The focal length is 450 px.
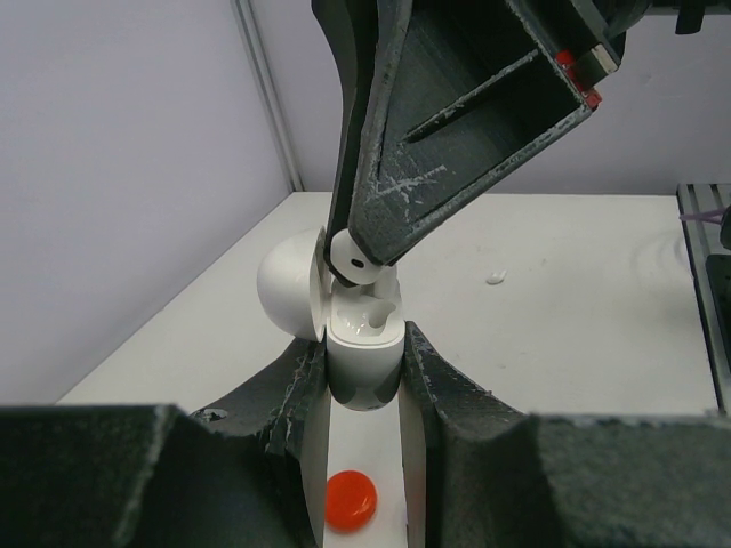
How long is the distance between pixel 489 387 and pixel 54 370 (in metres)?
0.54

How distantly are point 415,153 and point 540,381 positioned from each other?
0.39m

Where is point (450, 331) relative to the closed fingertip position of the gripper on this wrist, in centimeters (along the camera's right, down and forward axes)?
(10.0, 4.5, 37.9)

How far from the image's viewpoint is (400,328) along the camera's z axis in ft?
0.39

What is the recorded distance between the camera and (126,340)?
26.10 inches

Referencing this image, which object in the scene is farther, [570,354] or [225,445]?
[570,354]

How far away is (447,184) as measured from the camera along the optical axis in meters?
0.12

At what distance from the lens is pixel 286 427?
69 mm

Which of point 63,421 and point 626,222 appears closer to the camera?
point 63,421

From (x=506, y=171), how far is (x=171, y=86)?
72.6 centimetres

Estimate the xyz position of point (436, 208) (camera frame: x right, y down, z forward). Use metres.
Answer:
(0.019, -0.019, 0.119)

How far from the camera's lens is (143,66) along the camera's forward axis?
0.65m

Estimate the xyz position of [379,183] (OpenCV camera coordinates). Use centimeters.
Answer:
(0.4, -2.4, 11.5)

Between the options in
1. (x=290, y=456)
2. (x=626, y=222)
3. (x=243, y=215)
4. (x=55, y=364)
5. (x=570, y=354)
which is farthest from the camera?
(x=243, y=215)

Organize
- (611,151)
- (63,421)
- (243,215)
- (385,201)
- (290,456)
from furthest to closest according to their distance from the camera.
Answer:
1. (243,215)
2. (611,151)
3. (385,201)
4. (290,456)
5. (63,421)

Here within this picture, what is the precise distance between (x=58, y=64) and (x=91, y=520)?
2.286 ft

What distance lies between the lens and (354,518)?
35.8cm

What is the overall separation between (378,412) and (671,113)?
0.62 meters

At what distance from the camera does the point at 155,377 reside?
0.56 metres

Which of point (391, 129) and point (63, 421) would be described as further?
point (391, 129)

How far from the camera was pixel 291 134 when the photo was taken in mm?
945

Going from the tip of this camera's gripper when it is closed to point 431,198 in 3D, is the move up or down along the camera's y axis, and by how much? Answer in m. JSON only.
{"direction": "up", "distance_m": 0.039}

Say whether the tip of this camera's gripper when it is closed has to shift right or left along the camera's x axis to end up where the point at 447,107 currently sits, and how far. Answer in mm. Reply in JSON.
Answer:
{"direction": "right", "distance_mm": 22}

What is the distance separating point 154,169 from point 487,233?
0.52 meters

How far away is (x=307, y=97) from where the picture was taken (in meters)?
0.88

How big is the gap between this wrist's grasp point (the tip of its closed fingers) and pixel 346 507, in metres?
0.27

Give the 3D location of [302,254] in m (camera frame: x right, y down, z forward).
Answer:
(-0.017, -0.006, 0.116)
